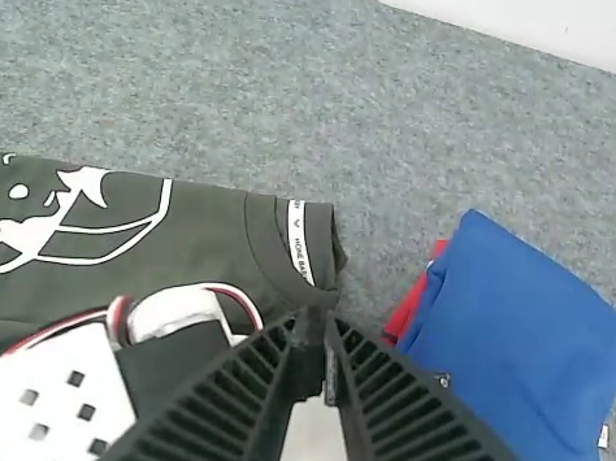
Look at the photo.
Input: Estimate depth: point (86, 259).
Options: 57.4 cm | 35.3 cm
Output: 35.3 cm
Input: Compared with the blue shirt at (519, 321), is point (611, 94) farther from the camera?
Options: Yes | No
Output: Yes
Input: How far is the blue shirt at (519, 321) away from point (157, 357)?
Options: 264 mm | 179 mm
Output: 264 mm
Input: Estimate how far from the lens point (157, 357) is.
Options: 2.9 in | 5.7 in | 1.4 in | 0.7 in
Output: 5.7 in
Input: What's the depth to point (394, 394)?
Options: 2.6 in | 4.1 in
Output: 4.1 in
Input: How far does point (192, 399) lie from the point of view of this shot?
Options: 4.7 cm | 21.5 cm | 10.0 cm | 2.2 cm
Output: 10.0 cm
